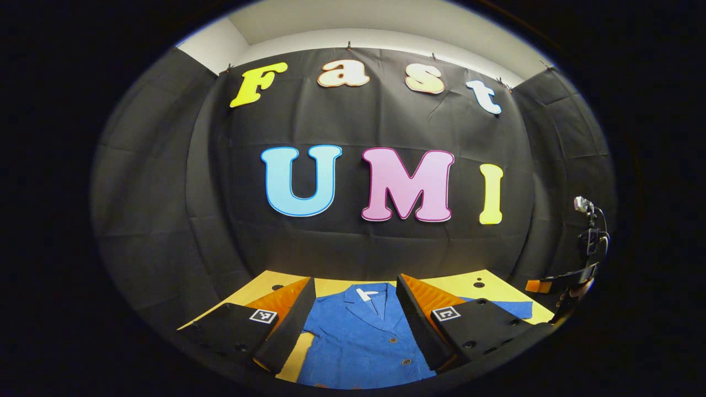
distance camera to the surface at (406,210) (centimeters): 66
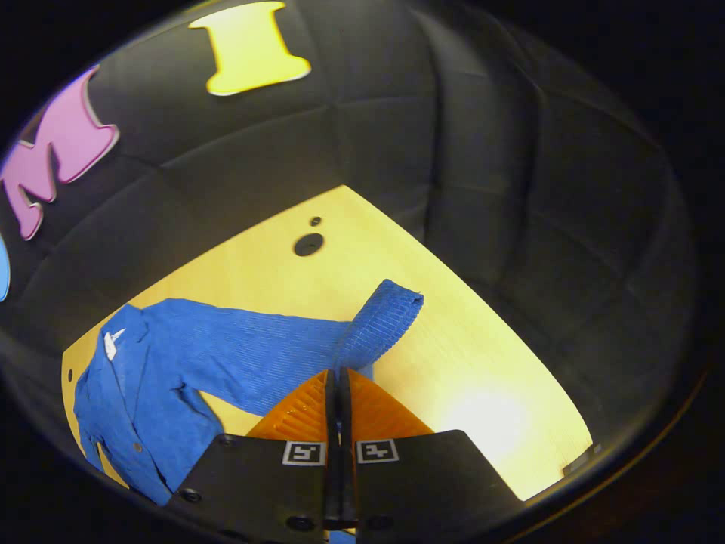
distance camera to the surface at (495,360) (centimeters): 21
